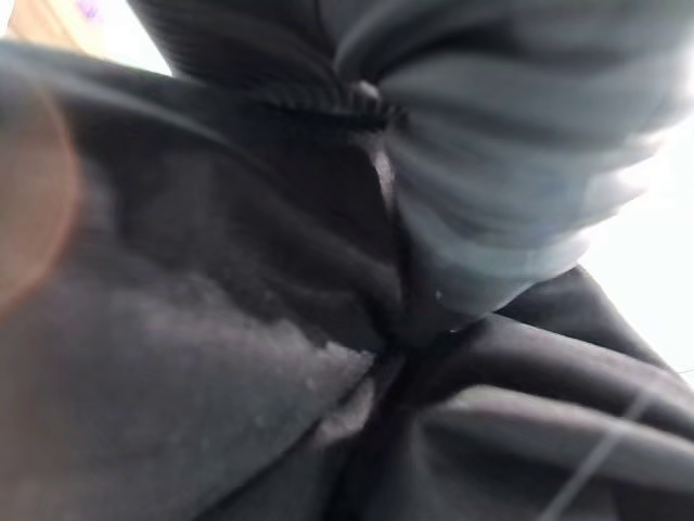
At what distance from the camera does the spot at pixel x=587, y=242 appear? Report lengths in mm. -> About 90mm from the camera.
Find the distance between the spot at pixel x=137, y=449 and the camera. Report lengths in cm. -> I'd estimate 6.1cm.
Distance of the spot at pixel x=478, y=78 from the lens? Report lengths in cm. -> Roughly 6.1cm from the viewpoint.
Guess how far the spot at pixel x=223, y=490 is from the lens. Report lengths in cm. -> 7.0cm, roughly.
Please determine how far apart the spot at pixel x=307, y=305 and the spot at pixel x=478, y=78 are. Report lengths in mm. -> They're about 63mm apart.
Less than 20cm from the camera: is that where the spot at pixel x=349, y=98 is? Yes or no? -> Yes.
